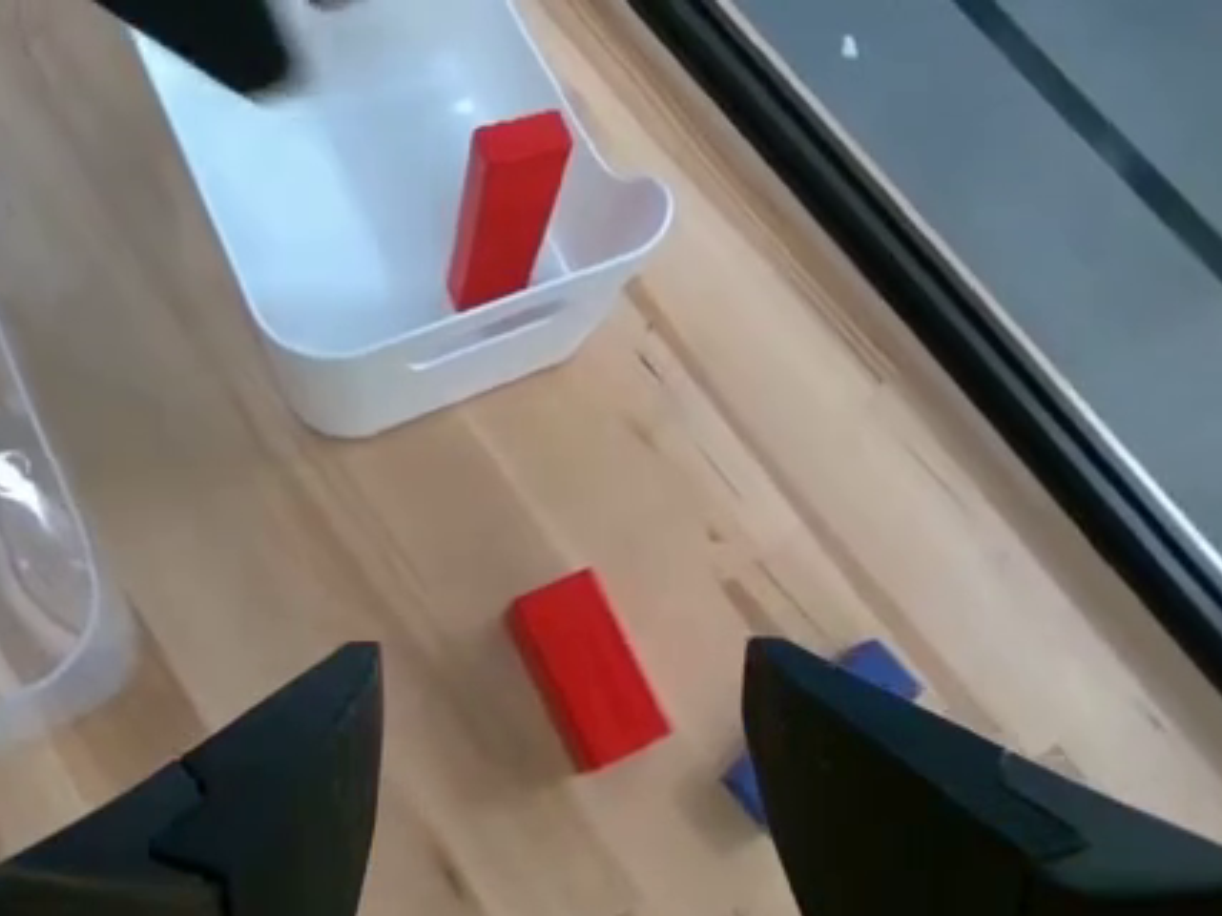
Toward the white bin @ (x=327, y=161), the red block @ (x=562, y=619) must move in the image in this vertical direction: up.
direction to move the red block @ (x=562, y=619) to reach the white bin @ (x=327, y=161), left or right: left
